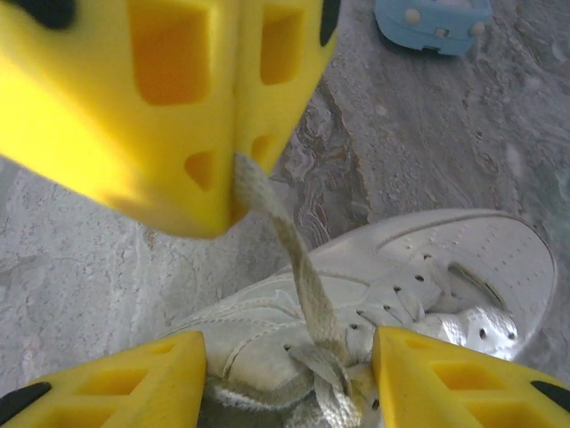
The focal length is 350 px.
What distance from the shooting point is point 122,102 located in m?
0.035

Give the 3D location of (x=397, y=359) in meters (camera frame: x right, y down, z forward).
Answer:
(0.024, 0.032, 0.076)

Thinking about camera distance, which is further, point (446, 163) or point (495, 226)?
point (446, 163)

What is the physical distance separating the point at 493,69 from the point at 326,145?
20.7cm

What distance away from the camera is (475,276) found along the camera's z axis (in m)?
0.149

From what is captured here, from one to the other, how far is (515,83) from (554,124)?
0.053 m

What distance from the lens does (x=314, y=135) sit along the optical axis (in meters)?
0.262

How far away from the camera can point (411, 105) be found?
0.961 feet

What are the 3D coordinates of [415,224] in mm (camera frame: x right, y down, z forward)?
(64, 5, 172)

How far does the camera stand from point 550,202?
0.264 metres

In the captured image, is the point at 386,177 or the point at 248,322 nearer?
the point at 248,322

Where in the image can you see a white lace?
(293, 258)

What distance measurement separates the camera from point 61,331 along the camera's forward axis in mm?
178

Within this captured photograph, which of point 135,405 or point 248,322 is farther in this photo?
point 248,322

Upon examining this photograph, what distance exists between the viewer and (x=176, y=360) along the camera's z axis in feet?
0.243

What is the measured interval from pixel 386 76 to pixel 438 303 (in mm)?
233

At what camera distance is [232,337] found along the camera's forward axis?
0.101 meters
